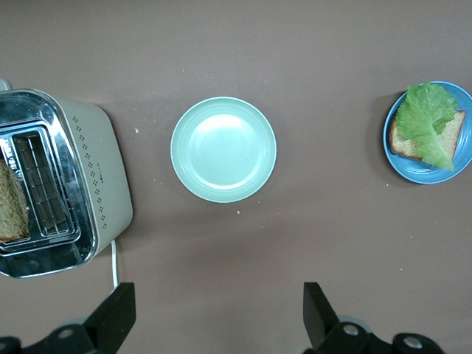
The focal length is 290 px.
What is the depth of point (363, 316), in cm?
62.7
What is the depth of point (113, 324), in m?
0.124
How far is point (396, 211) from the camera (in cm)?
59.6
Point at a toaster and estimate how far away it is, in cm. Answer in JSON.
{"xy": [60, 145], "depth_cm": 36.9}
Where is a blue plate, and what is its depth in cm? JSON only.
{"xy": [417, 171], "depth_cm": 57.3}
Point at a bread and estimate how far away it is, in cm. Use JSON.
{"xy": [402, 147], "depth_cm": 55.1}
